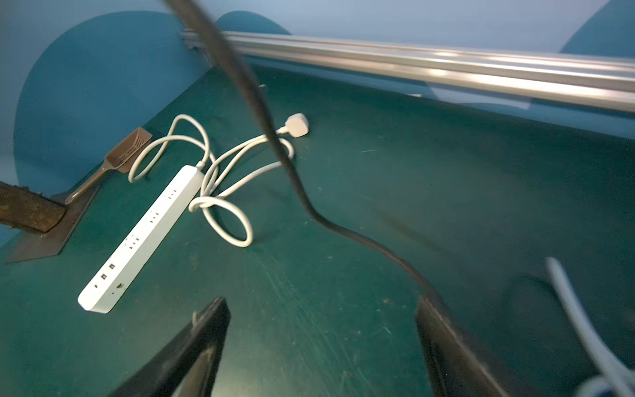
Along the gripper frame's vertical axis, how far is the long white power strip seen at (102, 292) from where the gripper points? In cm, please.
16.9 centimeters down.

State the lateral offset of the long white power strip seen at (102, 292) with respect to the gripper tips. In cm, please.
29.6 centimeters left.

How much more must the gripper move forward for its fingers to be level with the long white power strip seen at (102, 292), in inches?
5.8 inches.

